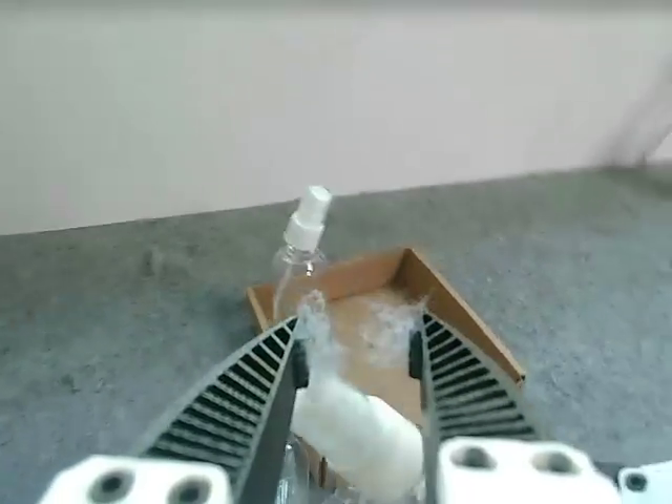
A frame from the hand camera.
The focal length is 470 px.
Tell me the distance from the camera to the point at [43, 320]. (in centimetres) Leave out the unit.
38.5
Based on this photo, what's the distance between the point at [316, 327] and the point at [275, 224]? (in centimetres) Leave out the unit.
37.7
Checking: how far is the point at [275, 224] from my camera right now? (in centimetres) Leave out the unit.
49.4
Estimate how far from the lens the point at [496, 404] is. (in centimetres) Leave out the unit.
9.1
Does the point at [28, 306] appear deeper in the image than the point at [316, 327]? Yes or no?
yes
